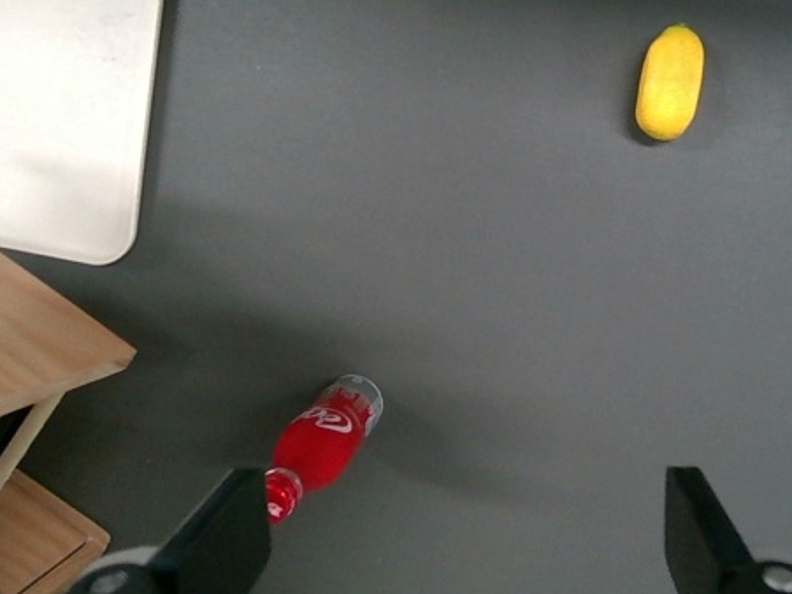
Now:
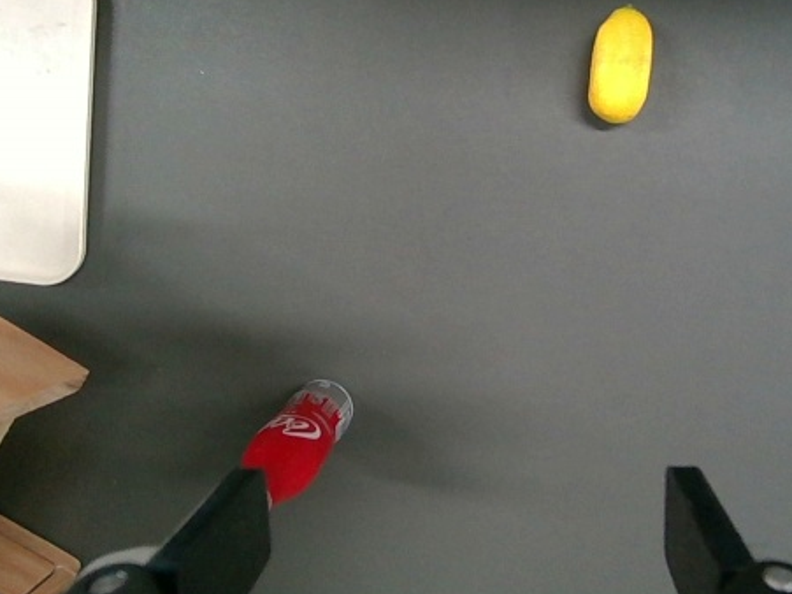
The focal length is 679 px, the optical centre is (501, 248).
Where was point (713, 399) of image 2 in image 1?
[743, 422]
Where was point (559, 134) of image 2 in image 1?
[604, 147]
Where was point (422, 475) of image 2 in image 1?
[446, 476]
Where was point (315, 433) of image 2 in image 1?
[346, 427]
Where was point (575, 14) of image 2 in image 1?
[627, 31]
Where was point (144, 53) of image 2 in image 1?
[205, 46]
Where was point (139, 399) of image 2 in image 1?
[177, 382]
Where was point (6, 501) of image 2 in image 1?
[48, 473]
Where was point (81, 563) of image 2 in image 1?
[111, 537]
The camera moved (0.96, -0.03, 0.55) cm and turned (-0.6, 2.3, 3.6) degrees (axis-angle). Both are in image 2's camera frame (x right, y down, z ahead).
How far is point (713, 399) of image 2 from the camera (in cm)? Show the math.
In image 1: (743, 422)
Lens distortion: small
Without the rotation = (743, 422) rotated by (0.6, -2.3, -3.6) degrees = (722, 398)
Parallax in x = 722 - 713 = 9 px, too small to triangulate
Estimated depth ~ 59.3 cm
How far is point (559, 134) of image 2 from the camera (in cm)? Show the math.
In image 1: (604, 147)
Lens distortion: small
Without the rotation = (604, 147) rotated by (0.6, -2.3, -3.6) degrees = (570, 135)
Parallax in x = 570 - 559 = 11 px
Pixels from centre = 570 - 501 = 69 px
Depth = (focal length * move right - pixels from centre * move ahead) / parallax = (679 * 0.96 - 69 * 0.55) / 11 = (651.84 - 37.95) / 11 = 613.89 / 11 = 55.8 cm
